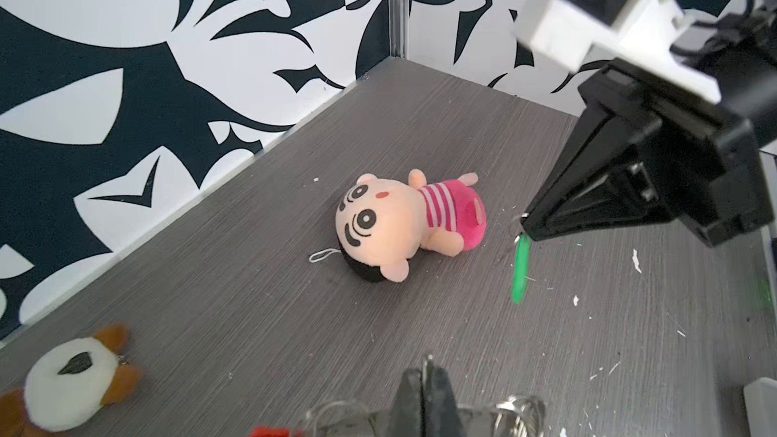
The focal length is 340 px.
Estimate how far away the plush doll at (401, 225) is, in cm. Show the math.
Real size ≈ 17.2 cm
Opposite edges: (336, 232), (485, 218)
Apparent size = √((485 - 336)² + (232 - 218)²) = 150 px
Distance from the camera = focal length · real size / apparent size = 340 · 17.2 / 150 = 39.0 cm
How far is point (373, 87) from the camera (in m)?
0.701
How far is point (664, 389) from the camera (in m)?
0.343
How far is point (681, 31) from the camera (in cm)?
15.5
